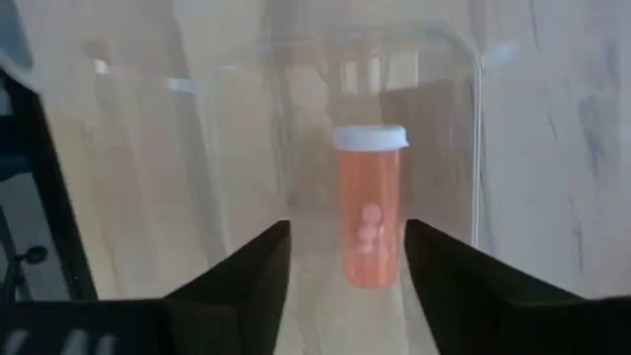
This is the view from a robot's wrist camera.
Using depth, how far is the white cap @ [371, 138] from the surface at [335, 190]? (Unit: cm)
3.6 cm
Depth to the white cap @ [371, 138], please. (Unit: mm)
118 mm
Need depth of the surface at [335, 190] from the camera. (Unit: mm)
146 mm
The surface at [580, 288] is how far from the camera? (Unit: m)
0.130 m
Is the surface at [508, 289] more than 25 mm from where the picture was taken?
Yes
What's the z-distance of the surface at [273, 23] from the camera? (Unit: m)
0.137 m
